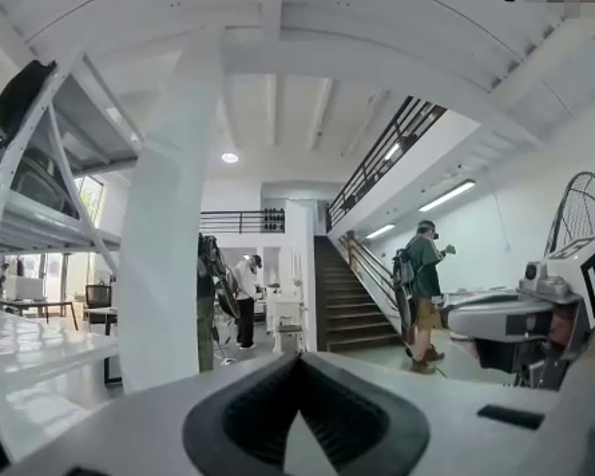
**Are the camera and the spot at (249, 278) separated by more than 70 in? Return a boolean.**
true

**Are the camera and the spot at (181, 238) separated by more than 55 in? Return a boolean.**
false

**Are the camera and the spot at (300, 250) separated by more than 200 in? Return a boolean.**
false

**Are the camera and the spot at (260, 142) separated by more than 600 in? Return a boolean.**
false

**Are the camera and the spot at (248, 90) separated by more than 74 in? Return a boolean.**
true

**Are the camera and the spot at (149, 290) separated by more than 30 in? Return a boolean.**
false

